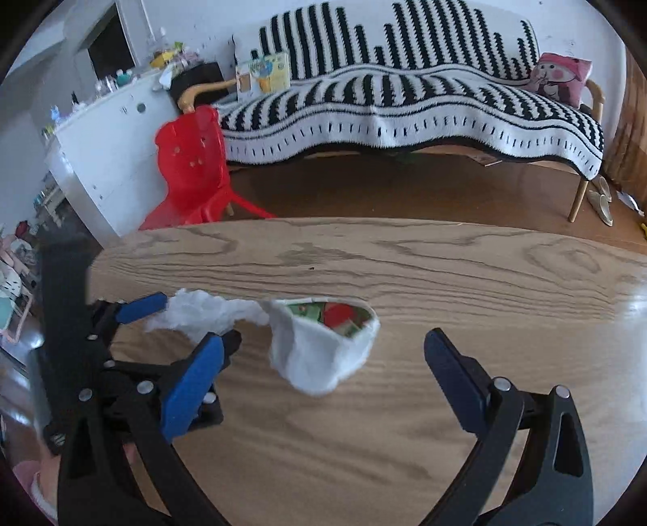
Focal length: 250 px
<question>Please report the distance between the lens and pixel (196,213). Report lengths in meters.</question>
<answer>0.63 m</answer>
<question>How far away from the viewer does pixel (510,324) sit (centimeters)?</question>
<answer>15 cm</answer>
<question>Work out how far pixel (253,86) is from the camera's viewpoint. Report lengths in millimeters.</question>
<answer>966 mm</answer>
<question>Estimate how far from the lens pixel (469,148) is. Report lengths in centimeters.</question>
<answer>59 cm</answer>
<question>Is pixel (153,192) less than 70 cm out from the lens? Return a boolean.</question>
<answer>false</answer>
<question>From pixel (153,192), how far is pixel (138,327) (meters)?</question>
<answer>1.19 m</answer>
